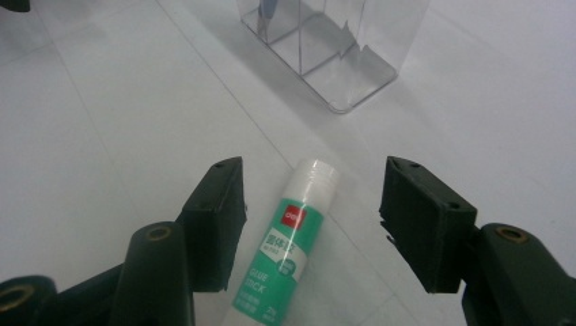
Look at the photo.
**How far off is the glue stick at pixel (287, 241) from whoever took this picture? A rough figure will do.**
Around 141 millimeters.

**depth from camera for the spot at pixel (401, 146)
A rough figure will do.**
Around 188 millimeters.

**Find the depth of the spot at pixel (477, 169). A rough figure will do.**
Around 179 millimeters.

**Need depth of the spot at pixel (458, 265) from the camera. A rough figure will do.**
Around 72 millimeters.

